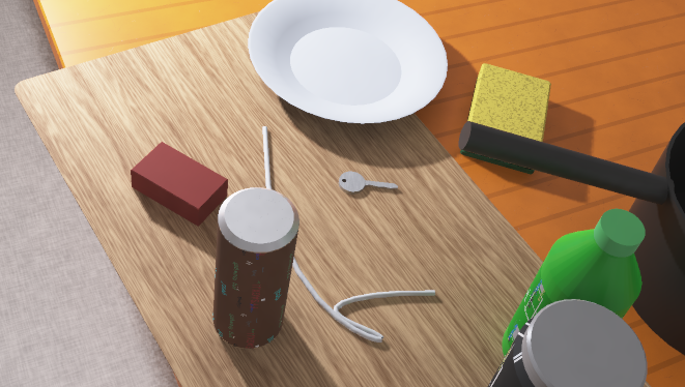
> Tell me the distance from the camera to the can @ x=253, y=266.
It's 582 mm away.
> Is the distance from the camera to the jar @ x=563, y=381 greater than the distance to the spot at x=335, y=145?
No
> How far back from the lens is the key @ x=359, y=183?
Looks like 782 mm.
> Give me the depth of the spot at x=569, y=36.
About 960 mm.
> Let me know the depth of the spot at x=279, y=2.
890 mm, roughly.
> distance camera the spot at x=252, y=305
The camera is 619 mm from the spot at x=252, y=305.
